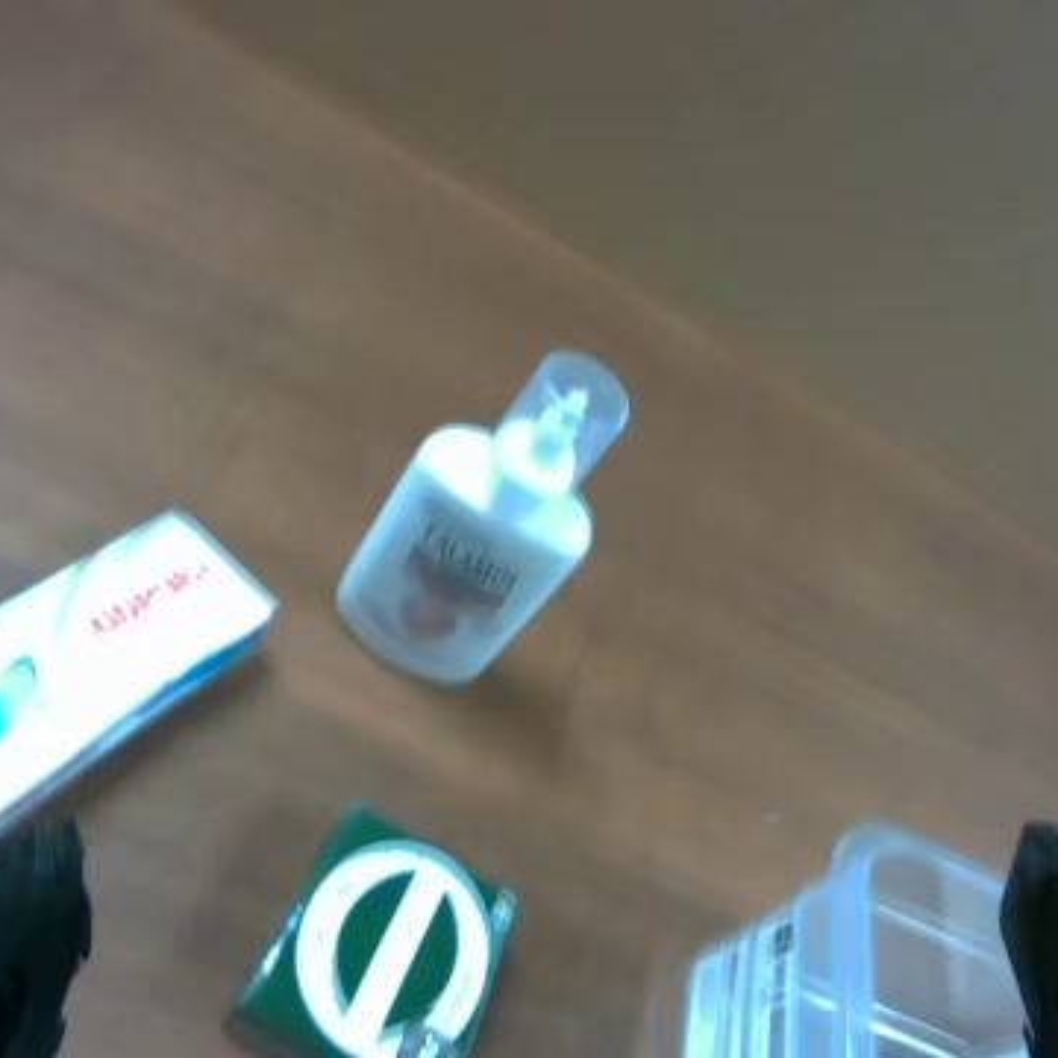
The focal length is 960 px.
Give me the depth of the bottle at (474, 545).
I'd say 299 mm.

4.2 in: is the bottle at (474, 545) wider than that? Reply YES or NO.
NO

